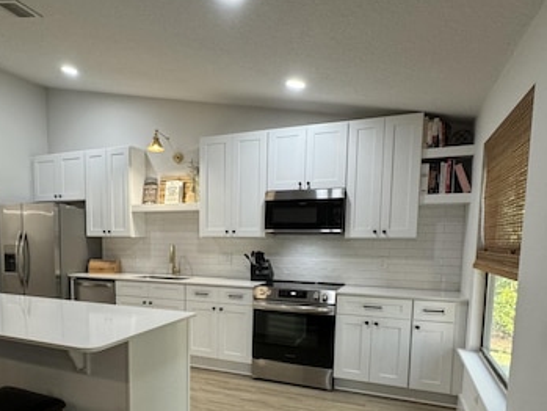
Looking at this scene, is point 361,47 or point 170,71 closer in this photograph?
point 361,47

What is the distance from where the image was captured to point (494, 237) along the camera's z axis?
265 centimetres

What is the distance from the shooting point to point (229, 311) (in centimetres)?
384

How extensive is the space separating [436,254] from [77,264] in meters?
3.98

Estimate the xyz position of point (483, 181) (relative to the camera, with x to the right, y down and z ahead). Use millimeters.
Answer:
(1509, -174, 3161)

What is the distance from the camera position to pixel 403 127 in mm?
3662

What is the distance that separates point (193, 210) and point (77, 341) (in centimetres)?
292

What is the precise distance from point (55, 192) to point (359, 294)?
393 centimetres

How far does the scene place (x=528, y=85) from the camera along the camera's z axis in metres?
2.08

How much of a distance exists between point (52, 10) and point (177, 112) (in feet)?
6.91

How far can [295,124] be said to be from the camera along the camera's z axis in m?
4.29

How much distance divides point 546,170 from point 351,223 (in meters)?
2.12

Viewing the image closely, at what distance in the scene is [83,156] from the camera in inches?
179

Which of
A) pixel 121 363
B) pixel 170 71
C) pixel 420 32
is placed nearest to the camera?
pixel 121 363

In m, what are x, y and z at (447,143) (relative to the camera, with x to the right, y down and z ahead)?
(1.50, -0.55, 3.77)

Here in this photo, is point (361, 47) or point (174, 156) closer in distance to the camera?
point (361, 47)

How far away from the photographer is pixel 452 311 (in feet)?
11.0

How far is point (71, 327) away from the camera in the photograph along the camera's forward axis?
72.9 inches

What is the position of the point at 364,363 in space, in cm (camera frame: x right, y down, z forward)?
(75, 139, 352)

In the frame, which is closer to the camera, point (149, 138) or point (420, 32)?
point (420, 32)

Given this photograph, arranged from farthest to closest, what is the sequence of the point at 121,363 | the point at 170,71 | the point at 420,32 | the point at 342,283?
1. the point at 342,283
2. the point at 170,71
3. the point at 420,32
4. the point at 121,363

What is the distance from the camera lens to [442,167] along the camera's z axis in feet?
12.0

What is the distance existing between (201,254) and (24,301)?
228 cm
